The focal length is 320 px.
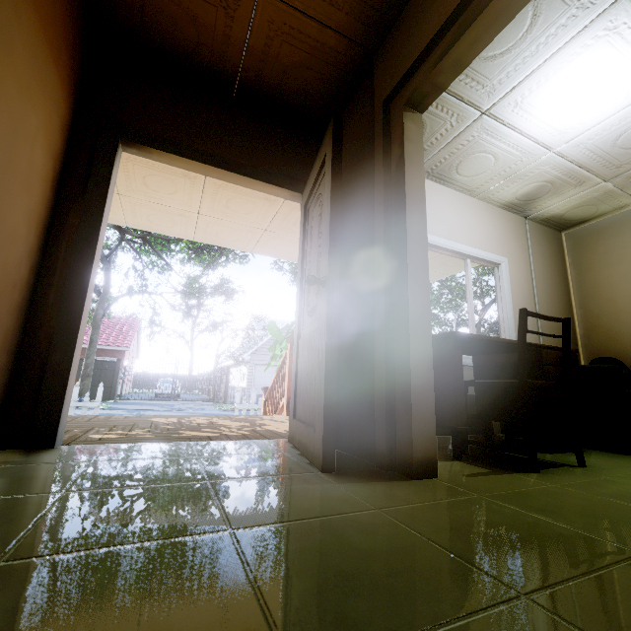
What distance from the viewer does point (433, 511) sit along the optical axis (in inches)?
43.1

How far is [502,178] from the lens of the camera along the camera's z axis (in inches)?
141

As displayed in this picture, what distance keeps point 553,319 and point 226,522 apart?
2128 millimetres

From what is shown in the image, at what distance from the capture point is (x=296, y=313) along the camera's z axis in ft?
8.48

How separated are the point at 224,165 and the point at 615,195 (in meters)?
4.54

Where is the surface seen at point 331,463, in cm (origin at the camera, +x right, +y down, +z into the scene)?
(8, 73, 155)

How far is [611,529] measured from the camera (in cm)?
100

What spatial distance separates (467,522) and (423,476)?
0.49 meters

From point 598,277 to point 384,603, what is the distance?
5307mm

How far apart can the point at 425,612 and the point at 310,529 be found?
1.30ft

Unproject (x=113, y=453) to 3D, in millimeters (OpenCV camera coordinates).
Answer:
(-1135, 774, 1775)

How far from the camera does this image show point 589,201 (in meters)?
3.94

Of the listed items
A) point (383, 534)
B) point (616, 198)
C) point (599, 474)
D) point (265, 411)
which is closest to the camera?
point (383, 534)

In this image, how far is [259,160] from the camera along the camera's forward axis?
276 centimetres

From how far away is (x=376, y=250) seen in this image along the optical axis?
6.40ft

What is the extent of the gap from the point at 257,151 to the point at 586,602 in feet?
10.2

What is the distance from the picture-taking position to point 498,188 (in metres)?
3.77

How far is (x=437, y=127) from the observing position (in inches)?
115

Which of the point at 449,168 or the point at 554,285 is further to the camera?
the point at 554,285

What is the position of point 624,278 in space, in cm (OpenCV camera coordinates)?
(393, -47, 401)

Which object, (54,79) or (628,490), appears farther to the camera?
(54,79)

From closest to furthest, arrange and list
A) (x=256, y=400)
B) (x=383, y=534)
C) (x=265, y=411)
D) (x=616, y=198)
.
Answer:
(x=383, y=534) → (x=616, y=198) → (x=265, y=411) → (x=256, y=400)

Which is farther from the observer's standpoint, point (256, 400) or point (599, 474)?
point (256, 400)
